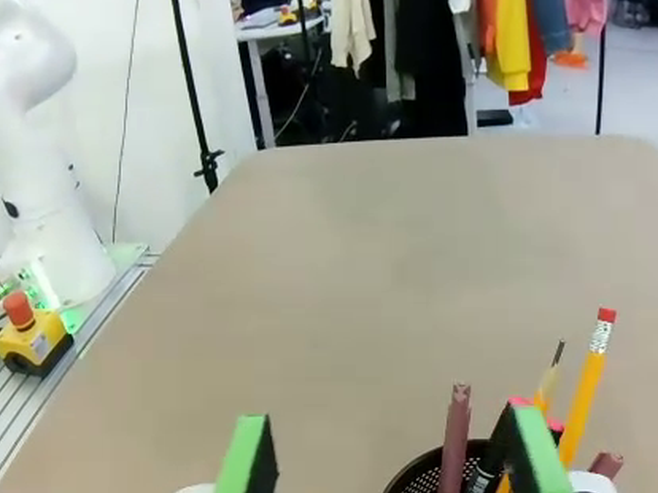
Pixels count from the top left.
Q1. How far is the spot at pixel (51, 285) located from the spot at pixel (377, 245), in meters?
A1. 0.498 m

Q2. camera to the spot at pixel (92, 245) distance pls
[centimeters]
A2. 83.0 cm

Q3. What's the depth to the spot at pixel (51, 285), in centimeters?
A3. 77.3 cm

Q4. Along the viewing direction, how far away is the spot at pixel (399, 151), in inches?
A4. 30.7 in

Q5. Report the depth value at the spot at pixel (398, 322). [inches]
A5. 18.3 in

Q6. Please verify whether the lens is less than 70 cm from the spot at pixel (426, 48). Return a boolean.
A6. false

